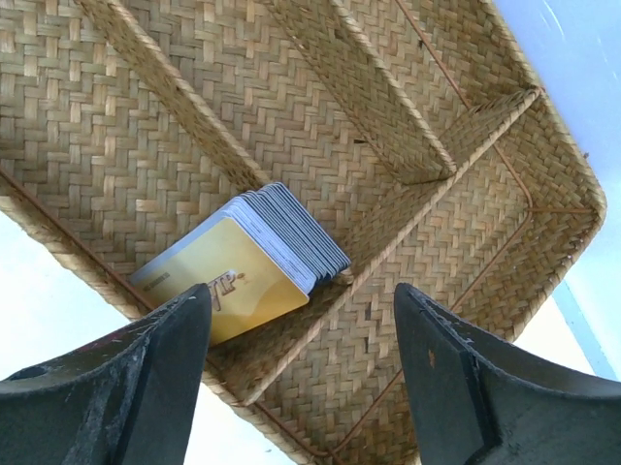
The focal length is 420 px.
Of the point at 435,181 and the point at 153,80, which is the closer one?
the point at 153,80

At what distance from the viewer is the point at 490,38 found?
10.36 inches

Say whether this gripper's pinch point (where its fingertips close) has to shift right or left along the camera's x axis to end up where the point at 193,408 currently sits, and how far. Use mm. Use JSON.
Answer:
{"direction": "left", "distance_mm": 32}

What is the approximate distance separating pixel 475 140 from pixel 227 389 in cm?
19.9

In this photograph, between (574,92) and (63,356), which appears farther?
(574,92)

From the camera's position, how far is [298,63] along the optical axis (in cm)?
25.7

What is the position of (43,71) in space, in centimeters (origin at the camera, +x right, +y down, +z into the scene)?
(-13.2, -8.0, 20.7)

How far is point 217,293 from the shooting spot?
0.668 ft

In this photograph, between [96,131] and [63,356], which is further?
[96,131]

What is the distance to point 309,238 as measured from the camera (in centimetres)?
19.5

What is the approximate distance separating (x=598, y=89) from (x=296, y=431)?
28.3 centimetres

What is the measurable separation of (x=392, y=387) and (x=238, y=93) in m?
0.214

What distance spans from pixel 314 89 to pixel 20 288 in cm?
19.6

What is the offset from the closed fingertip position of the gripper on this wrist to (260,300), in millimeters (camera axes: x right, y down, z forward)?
(-21, 11, 50)

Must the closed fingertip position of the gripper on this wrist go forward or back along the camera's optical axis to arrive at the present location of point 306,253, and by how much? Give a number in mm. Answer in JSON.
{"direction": "forward", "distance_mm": 45}

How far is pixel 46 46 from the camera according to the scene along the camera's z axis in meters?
0.207

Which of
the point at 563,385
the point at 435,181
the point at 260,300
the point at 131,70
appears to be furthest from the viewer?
the point at 435,181

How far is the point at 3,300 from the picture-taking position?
0.208 meters

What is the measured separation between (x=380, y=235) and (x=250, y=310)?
8.5cm

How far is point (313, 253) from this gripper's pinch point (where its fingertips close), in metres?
0.049

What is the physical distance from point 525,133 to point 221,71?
210mm

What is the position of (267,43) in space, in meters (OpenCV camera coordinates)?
(-0.025, -0.112, 0.249)

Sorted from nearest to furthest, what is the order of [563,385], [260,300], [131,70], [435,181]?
[563,385] → [260,300] → [131,70] → [435,181]

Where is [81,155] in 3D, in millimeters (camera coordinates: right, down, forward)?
(-117, -40, 215)

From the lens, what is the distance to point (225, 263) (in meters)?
0.194

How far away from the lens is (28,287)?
8.33 inches

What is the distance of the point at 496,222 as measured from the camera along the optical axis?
32.1cm
